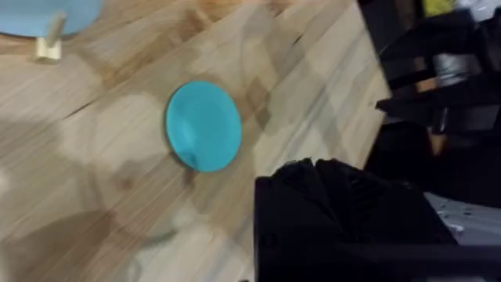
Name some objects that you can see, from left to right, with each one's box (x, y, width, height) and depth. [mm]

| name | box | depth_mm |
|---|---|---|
| wooden clothespin | [35, 11, 32, 51] | 246 |
| light blue plate | [166, 81, 76, 91] | 362 |

